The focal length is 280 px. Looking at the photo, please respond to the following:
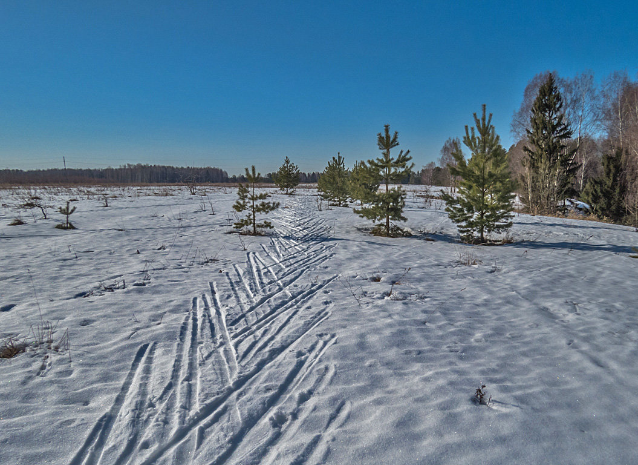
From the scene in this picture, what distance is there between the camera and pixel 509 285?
5.43m

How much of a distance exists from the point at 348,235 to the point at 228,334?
7.59 m

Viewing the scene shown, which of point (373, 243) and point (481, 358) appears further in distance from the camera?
point (373, 243)

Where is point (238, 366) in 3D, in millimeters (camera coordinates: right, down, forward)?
(-856, 1419, 3027)

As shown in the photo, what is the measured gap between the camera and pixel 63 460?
195 centimetres

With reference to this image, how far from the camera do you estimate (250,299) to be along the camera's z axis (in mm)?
4770

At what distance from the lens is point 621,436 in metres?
2.15

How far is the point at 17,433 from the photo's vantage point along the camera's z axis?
2135mm

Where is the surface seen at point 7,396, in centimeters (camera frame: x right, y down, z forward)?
(-271, 143, 248)

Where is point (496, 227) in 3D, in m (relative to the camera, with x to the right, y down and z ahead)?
(5.65, -0.16, 9.08)

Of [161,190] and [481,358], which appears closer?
[481,358]

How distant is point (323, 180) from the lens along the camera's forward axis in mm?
27078

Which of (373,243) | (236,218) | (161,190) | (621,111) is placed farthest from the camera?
(161,190)

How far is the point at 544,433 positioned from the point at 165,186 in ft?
169

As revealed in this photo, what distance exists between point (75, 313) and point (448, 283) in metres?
6.14

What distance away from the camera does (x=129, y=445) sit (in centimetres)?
208

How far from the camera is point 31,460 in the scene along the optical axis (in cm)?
194

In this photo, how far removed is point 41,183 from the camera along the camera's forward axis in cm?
4816

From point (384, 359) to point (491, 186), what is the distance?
25.6 feet

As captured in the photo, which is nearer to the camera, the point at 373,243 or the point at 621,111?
the point at 373,243

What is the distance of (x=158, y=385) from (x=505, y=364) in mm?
3578

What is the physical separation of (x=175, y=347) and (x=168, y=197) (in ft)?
78.8

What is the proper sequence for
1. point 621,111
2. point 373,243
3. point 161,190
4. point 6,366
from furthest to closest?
point 161,190 → point 621,111 → point 373,243 → point 6,366
